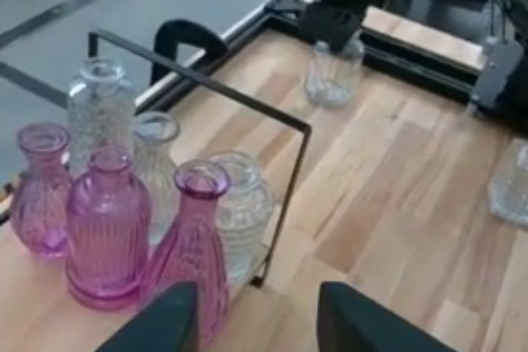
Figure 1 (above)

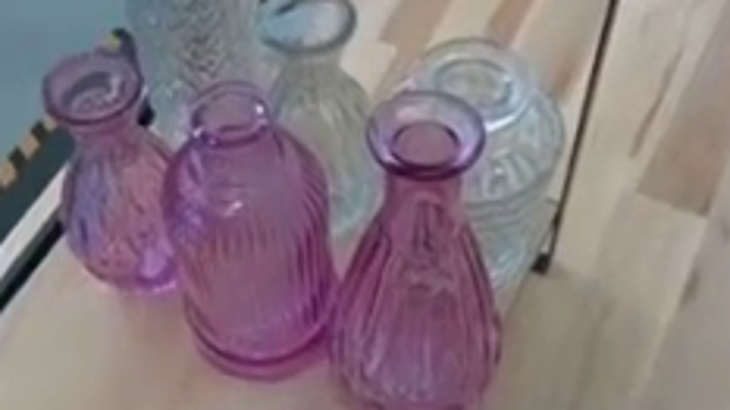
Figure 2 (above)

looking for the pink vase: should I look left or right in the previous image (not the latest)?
left

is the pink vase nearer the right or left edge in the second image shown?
left

